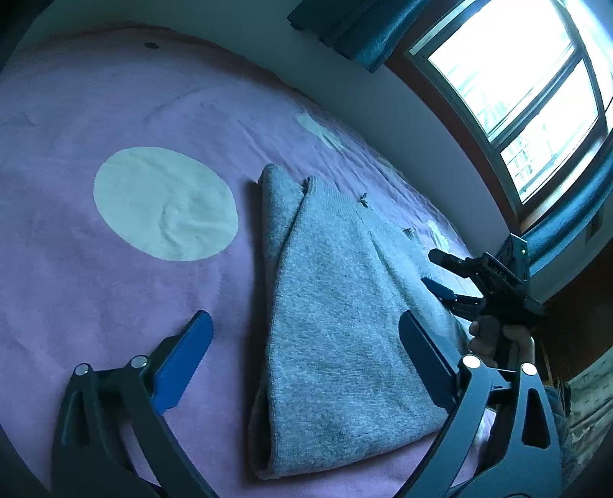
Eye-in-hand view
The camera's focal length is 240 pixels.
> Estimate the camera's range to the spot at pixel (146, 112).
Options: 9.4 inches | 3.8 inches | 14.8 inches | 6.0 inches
6.0 inches
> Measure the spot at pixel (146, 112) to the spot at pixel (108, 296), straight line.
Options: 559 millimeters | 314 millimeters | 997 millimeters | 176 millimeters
176 millimeters
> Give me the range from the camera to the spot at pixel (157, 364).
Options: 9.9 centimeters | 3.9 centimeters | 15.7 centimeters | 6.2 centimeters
6.2 centimeters
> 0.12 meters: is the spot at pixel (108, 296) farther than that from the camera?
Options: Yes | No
No
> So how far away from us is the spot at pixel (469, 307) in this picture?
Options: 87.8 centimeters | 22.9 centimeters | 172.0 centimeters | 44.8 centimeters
22.9 centimeters
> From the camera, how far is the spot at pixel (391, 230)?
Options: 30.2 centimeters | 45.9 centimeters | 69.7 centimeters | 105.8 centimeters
30.2 centimeters
